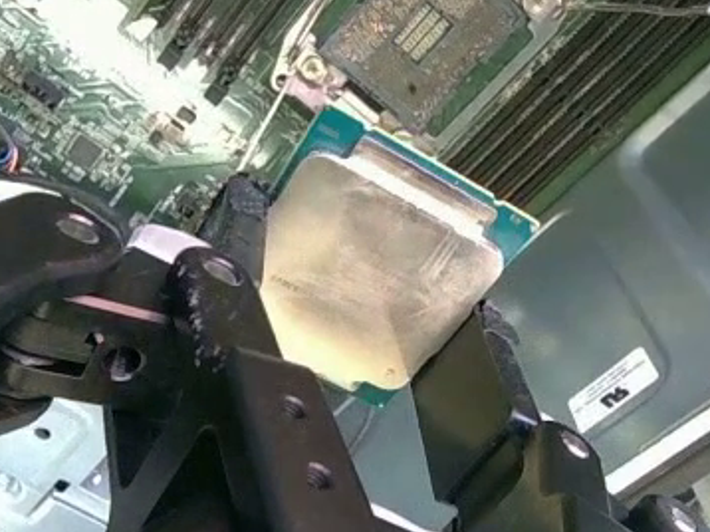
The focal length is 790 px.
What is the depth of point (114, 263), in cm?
10.5
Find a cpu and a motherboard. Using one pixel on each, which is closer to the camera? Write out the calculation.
Cpu: at (375, 274), depth: about 14.3 cm
Motherboard: at (70, 36), depth: about 29.4 cm
Depths: 14.3 < 29.4
Closer: cpu
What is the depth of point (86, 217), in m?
0.107
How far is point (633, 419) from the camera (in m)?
0.231
